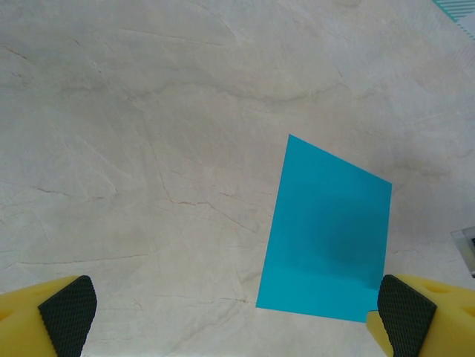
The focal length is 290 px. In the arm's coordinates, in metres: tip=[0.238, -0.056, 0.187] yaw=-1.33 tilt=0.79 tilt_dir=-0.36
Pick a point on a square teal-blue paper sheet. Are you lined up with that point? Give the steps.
Square teal-blue paper sheet: at (323, 264)
Going straight down, the gripper lands at: (132, 253)
Offset right in the picture ≈ 0.215 m
Offset up in the picture ≈ -0.023 m
Picture right, in the arm's axes = (cos(yaw), sin(yaw)) = (cos(-1.33), sin(-1.33)) = (0.238, -0.971)
Picture up, in the arm's axes = (-sin(yaw), cos(yaw)) = (0.971, 0.238)
Move = offset right * picture right + offset up * picture up = 0.215 * (0.238, -0.971) + (-0.023) * (0.971, 0.238) = (0.029, -0.214) m
Target = tip + move = (0.238, -0.056) + (0.029, -0.214) = (0.267, -0.270) m
Distance to move = sqrt(0.029^2 + (-0.214)^2) = 0.216 m
Lined up (within 0.02 m)? 0.216 >= 0.02, so no
